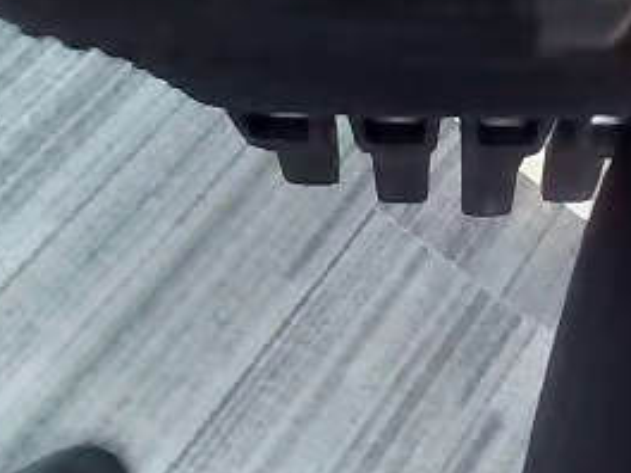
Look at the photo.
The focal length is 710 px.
Question: depth of the spot at column 397, row 376
(in mm) A rough figure will do.
Answer: Approximately 592 millimeters.

Question: i need the depth for the spot at column 443, row 433
(in mm) A rough figure will do.
Answer: Approximately 582 millimeters.

Question: How far does the camera sit from the spot at column 111, row 345 in mm? A rough figure will do.
Answer: Approximately 584 millimeters.

Question: Along the viewing direction, how far away is the spot at column 221, row 252 in mm? A rough figure will do.
Answer: Approximately 610 millimeters.

Question: From this vantage point, how far off is the spot at column 123, row 361 in mm? A rough figure will do.
Answer: Approximately 581 millimeters.

